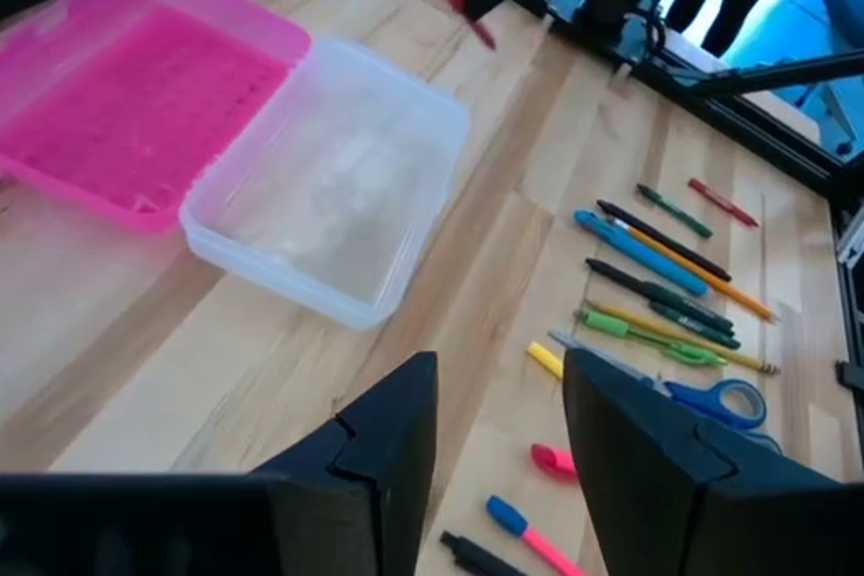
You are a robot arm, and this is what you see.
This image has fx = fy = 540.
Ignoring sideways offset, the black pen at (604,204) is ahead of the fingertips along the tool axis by 385 millimetres.
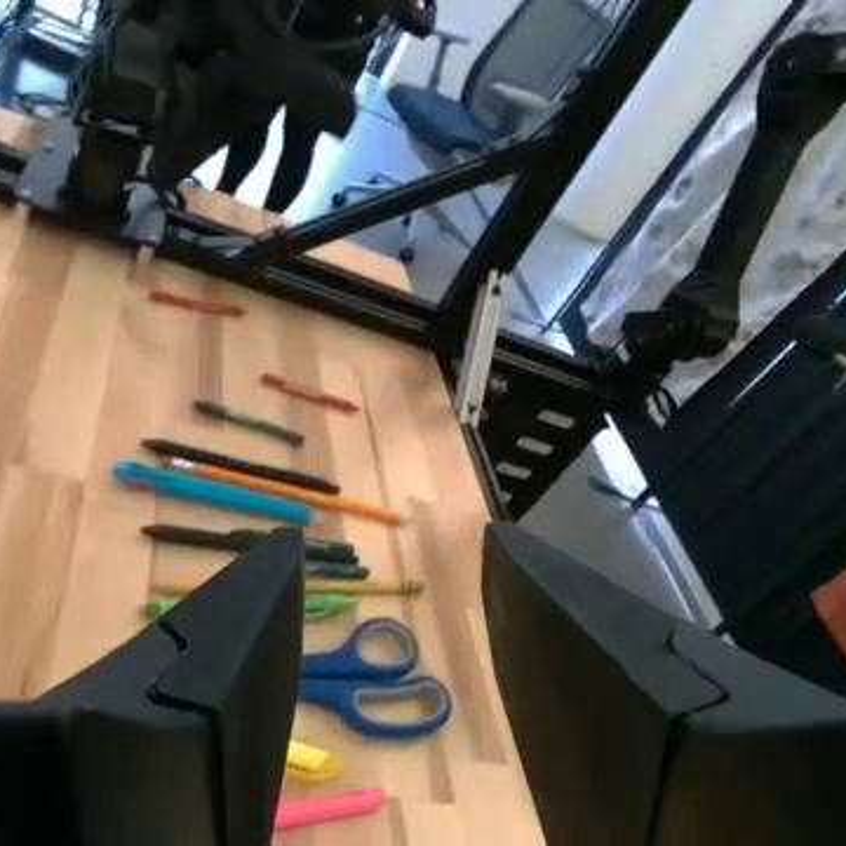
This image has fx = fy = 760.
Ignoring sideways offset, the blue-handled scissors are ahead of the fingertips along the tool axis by 259 millimetres.
